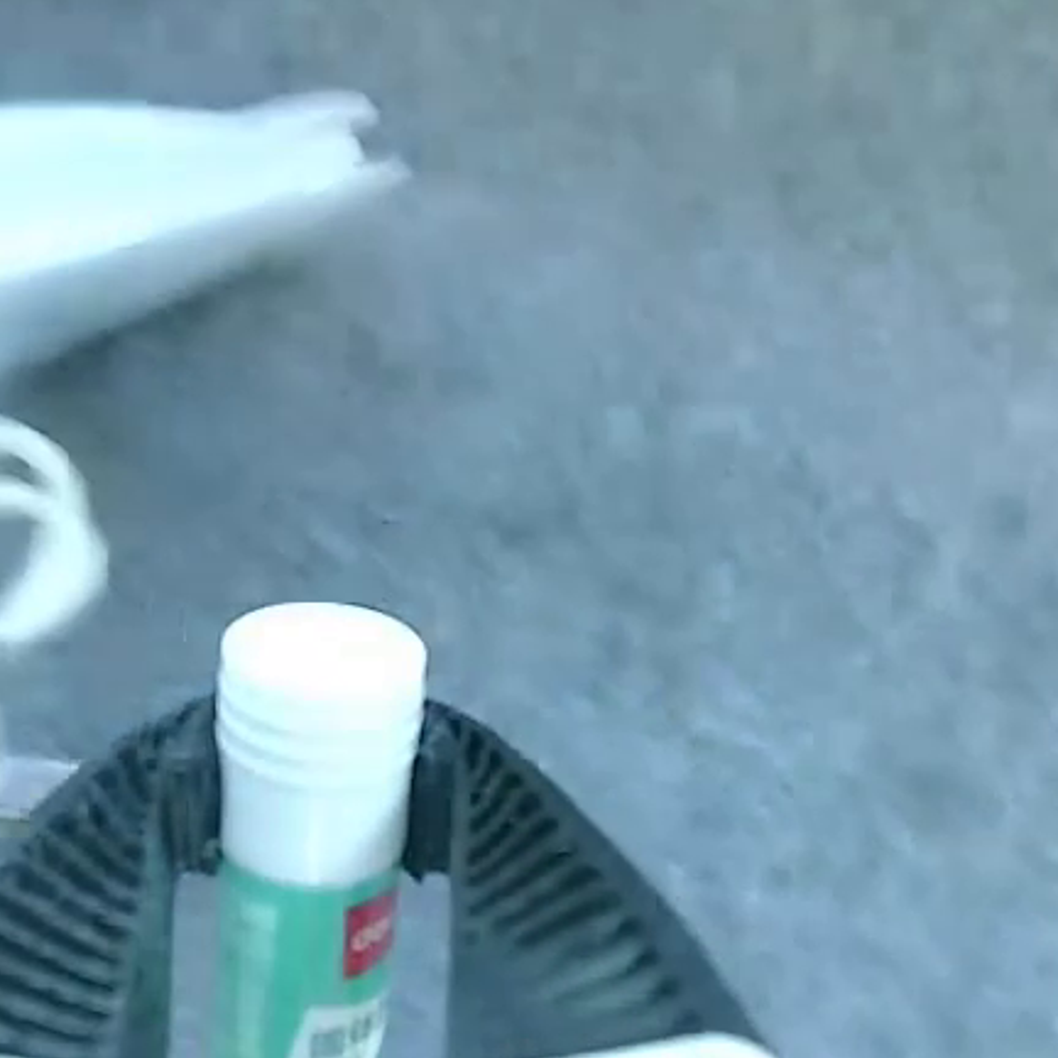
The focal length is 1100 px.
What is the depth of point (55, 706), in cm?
29.1
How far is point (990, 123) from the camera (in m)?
0.243
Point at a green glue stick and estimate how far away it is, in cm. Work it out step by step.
Pixel: (319, 677)
Opposite edges: (224, 854), (398, 863)
Span in the image = sqrt((398 - 224)**2 + (863 - 854)**2) = 174 px
Physical span ~ 1.9 cm
Distance = focal length * physical span / span in the image = 1100 * 1.9 / 174 = 12.0 cm
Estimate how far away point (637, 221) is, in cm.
26.0
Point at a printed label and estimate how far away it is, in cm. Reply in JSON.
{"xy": [307, 951], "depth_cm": 11.9}
